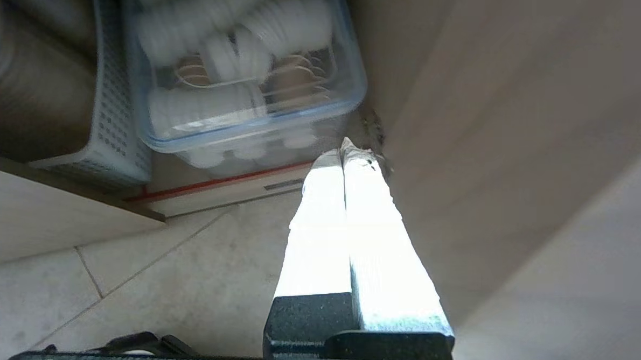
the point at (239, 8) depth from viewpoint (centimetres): 50.1
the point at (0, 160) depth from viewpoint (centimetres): 31.4
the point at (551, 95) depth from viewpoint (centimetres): 19.3
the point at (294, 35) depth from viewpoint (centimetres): 50.6
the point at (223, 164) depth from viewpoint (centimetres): 59.5
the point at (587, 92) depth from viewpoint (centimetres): 17.0
